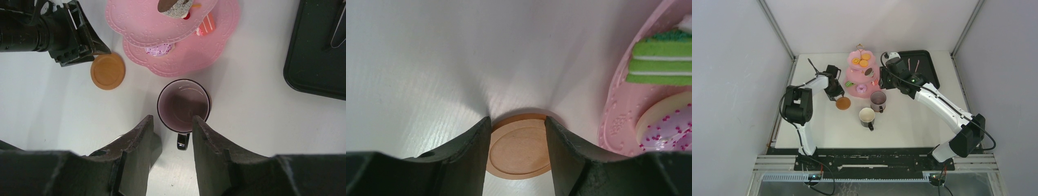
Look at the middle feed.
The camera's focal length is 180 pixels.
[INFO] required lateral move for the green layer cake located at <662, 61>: Right
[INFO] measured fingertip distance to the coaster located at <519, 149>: 3.8 cm
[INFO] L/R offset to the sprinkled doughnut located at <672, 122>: Right by 12.7 cm
